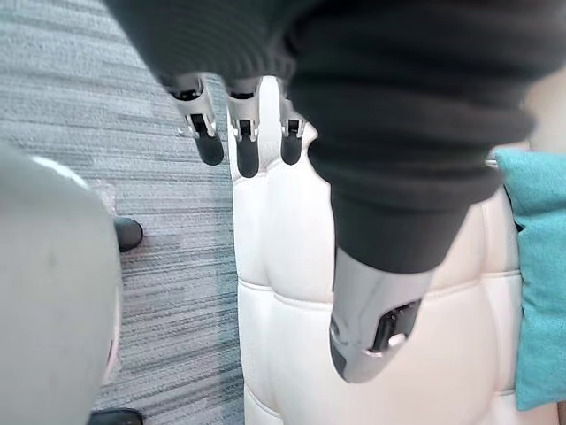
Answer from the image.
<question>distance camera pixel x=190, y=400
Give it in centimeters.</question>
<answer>57.3 cm</answer>
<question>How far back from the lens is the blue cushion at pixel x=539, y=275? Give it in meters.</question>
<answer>0.425 m</answer>
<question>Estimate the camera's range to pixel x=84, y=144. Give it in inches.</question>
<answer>20.9 in</answer>
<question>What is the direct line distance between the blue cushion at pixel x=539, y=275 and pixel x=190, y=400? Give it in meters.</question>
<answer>0.694 m</answer>
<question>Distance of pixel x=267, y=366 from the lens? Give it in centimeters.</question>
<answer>46.0 cm</answer>
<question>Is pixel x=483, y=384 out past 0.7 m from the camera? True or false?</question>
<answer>false</answer>
